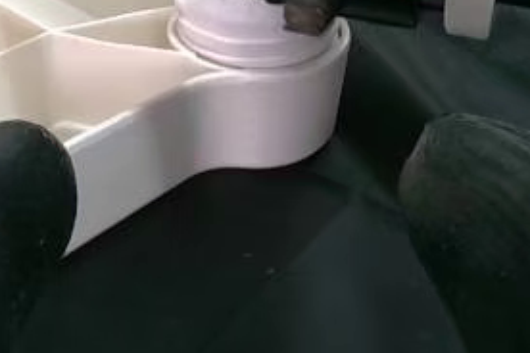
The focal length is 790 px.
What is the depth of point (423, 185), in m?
0.095
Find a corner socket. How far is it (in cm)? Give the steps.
Location: (260, 47)
Endpoints: (173, 11), (321, 54)
Span in the image = √((321 − 173)² + (54 − 11)²) = 154 px
Physical span ≈ 4.1 cm
Depth = focal length × physical span / span in the image = 790 × 4.1 / 154 = 21.0 cm
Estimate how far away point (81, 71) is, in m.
0.214
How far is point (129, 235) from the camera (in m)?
0.206
